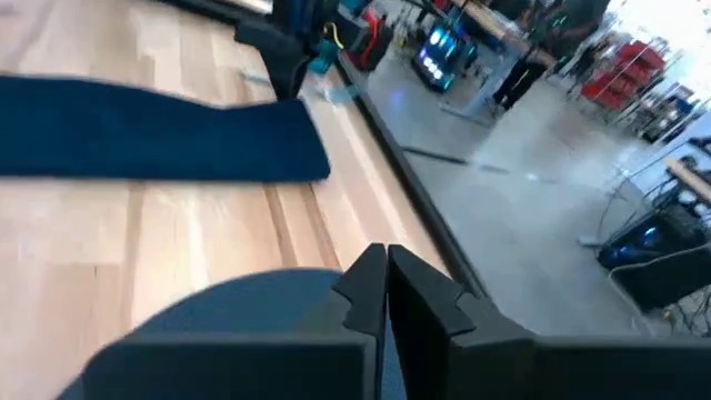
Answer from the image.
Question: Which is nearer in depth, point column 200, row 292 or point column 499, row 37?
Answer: point column 200, row 292

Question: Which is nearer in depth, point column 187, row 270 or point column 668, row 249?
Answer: point column 187, row 270

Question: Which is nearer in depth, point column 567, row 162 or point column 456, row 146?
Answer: point column 456, row 146

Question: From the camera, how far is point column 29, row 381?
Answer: 0.6 ft

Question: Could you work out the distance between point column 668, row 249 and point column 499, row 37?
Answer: 6.2 ft

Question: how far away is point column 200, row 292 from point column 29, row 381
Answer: 0.3 ft

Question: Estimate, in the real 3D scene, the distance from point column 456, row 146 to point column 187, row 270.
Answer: 8.9 ft

